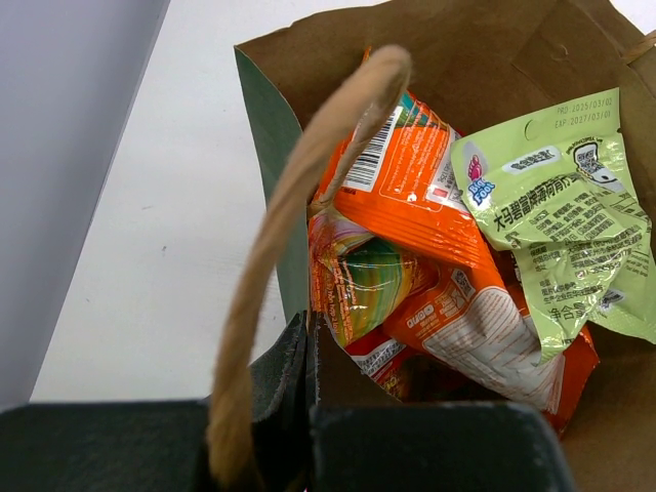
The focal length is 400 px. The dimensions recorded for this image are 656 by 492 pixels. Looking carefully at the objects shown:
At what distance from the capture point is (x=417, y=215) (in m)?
0.146

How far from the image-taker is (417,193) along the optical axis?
148mm

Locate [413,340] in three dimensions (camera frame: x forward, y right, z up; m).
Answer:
(0.177, 0.035, -0.040)

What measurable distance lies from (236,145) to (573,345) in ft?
1.186

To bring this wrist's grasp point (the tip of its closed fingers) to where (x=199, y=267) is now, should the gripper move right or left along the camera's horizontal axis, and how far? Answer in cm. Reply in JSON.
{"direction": "left", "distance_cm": 12.4}

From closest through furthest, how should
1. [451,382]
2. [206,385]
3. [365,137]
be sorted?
[365,137] < [451,382] < [206,385]

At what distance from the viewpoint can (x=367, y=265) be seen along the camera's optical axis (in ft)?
0.538

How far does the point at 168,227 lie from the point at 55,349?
151 millimetres

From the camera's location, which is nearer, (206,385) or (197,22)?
(206,385)

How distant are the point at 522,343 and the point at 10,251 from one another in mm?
428

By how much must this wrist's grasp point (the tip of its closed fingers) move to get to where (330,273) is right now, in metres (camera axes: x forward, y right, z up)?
(0.014, 0.006, 0.015)

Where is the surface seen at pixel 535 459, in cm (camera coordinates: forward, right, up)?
(3.1, 1.6, -1.6)

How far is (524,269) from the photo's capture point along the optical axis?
0.466ft

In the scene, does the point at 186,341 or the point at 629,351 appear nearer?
the point at 629,351

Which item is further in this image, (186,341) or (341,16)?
(186,341)

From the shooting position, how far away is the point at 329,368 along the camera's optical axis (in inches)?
3.57

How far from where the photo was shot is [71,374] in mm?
362

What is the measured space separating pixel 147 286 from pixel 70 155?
6.50 inches

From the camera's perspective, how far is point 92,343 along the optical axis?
1.211ft

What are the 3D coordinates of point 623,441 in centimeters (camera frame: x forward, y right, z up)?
(14.0, 10.2, -6.8)

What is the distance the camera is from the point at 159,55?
17.64 inches

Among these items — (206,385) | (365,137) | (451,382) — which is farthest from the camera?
(206,385)

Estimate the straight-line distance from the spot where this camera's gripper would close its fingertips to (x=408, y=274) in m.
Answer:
0.045

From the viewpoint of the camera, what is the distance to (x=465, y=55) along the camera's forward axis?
0.643ft

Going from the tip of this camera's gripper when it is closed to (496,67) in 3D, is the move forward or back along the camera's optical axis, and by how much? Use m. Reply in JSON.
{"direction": "forward", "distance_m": 0.048}

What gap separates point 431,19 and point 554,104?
7.1 cm

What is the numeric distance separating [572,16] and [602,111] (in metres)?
0.042
